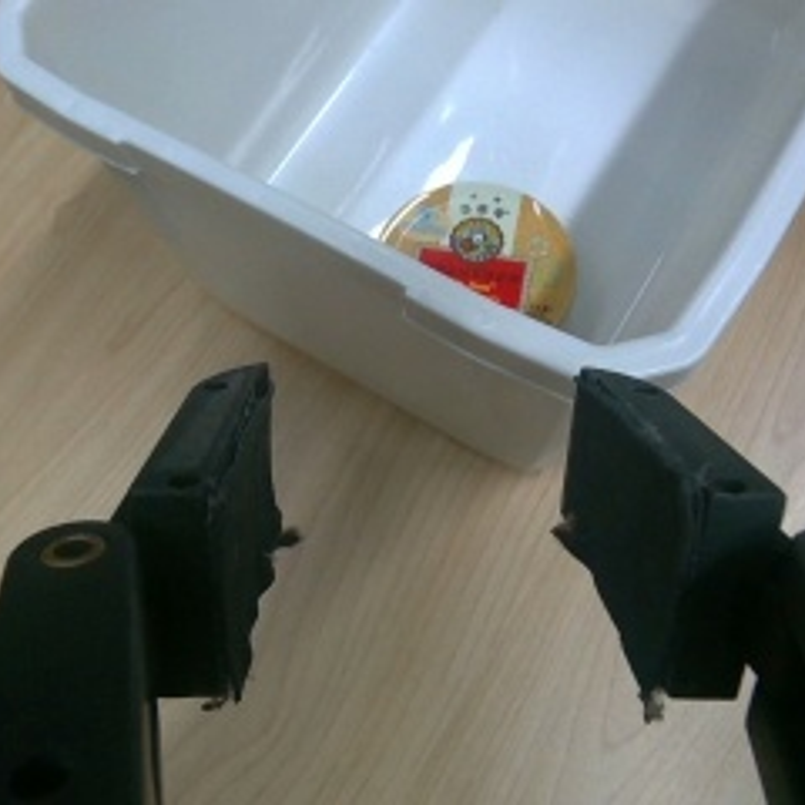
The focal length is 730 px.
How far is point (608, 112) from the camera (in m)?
0.290
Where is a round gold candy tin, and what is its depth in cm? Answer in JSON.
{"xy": [477, 229], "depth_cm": 24.9}
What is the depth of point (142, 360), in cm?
28.2
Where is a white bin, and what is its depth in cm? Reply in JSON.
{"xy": [280, 112], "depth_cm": 29.7}
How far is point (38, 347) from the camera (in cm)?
28.9
